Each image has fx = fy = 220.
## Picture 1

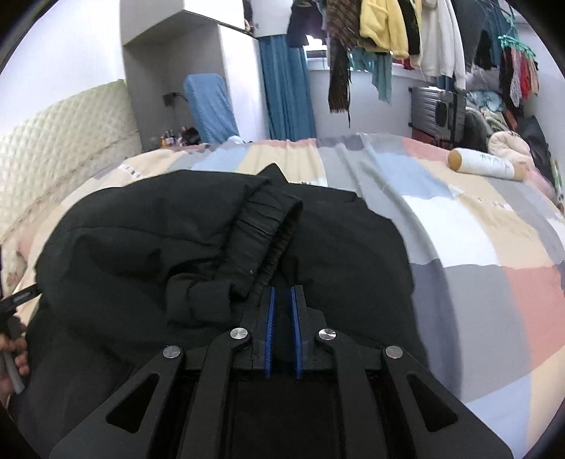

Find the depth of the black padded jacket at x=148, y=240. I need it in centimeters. Somewhere near 13.2 cm.
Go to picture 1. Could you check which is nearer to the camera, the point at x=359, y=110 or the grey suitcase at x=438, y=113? The grey suitcase at x=438, y=113, by the look of it.
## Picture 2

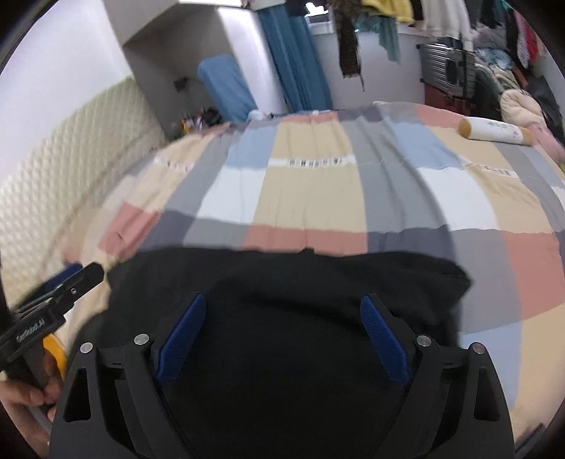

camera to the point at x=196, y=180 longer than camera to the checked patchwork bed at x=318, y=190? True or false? True.
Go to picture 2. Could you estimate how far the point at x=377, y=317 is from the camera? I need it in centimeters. Close to 9.0 cm.
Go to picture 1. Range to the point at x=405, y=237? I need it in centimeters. Its depth is about 27.1 cm.
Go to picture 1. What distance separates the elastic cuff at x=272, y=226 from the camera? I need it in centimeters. That's 14.2 cm.
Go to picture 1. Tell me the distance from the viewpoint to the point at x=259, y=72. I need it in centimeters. About 141.6 cm from the camera.
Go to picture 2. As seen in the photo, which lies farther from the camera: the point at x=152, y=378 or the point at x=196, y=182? The point at x=196, y=182, I'd say.
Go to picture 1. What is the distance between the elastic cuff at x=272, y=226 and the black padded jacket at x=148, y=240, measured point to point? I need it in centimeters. Approximately 8.8 cm.
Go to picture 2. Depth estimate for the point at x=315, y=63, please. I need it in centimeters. Estimated at 140.5 cm.
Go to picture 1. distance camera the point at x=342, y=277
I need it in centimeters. Its depth is about 13.2 cm.
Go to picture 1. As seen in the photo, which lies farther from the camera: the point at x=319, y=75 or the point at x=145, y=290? The point at x=319, y=75 is the farther one.
